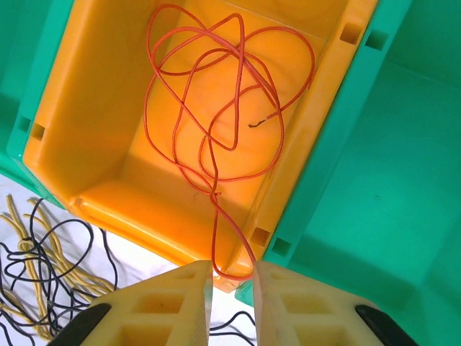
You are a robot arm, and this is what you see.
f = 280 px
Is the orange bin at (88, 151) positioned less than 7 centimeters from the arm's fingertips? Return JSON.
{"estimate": false}
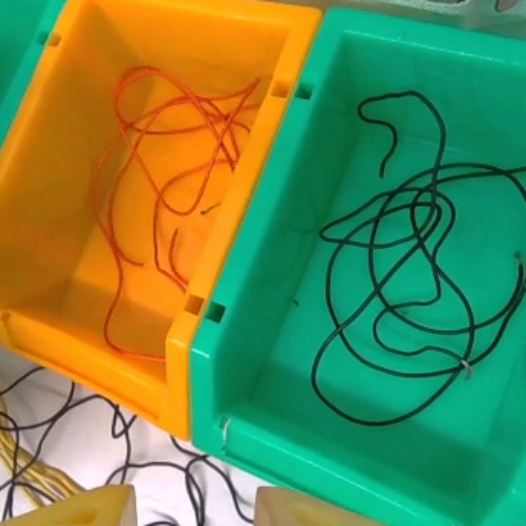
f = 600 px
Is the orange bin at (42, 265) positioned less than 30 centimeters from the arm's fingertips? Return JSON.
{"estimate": true}
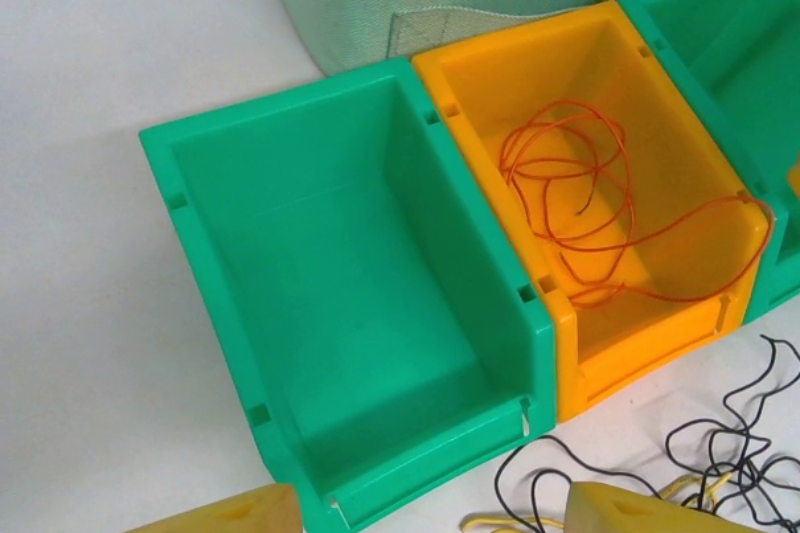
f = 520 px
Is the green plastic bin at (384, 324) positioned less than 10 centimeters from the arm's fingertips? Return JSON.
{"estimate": false}
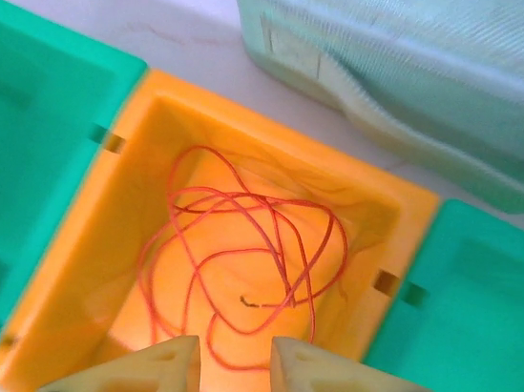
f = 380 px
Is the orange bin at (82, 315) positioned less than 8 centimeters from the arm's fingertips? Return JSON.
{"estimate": false}
